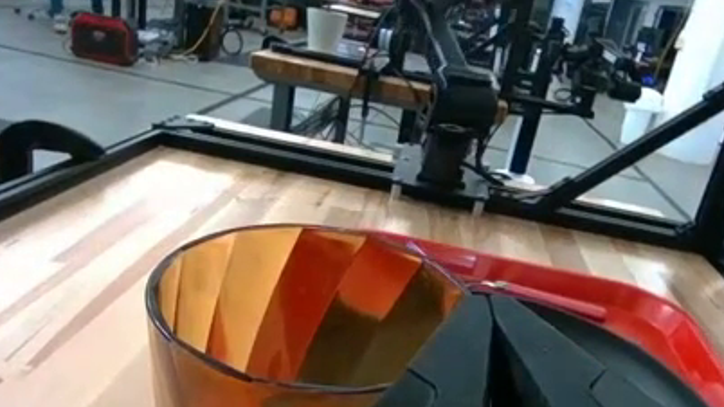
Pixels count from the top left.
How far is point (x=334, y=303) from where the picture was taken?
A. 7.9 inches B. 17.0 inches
A
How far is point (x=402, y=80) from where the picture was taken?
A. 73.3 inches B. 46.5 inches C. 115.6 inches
A
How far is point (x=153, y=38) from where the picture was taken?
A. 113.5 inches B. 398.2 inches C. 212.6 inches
C
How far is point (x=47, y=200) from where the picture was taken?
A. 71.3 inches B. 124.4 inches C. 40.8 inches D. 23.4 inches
D
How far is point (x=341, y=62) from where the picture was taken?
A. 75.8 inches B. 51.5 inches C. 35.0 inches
A
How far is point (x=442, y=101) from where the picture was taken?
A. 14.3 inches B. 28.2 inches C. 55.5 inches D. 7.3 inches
B
